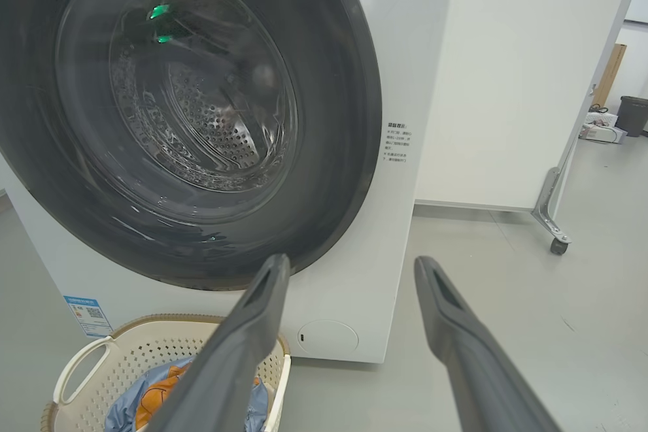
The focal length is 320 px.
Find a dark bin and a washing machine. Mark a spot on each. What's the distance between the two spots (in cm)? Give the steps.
Dark bin: at (636, 106), depth: about 211.8 cm
Washing machine: at (206, 123), depth: about 38.4 cm
Gap across the image: about 231.7 cm
Depth gap = 211.8 - 38.4 = 173.4 cm
Straight-line distance = sqrt(gap across the image^2 + depth gap^2) = sqrt(231.7^2 + 173.4^2) = 289.4 cm
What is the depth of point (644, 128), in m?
2.217
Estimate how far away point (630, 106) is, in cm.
216.0
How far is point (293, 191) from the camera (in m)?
0.364
